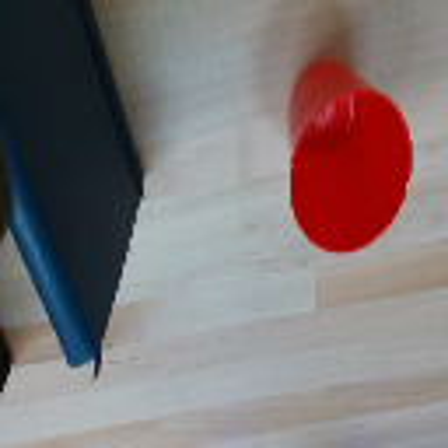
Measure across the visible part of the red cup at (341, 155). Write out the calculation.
Actual size ~ 8.3 cm
Edge pixels: (292, 155), (411, 155)
Size in the image = 411 - 292 = 119 px
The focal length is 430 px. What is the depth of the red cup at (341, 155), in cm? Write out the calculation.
Distance = focal length * actual size / size in the image = 430 * 8.3 / 119 = 30.0 cm
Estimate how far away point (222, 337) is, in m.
0.400
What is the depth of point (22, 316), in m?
0.385
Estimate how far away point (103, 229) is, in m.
0.252
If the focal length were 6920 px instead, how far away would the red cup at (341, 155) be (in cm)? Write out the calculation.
Distance = focal length * actual size / size in the image = 6920 * 8.3 / 119 = 482.7 cm
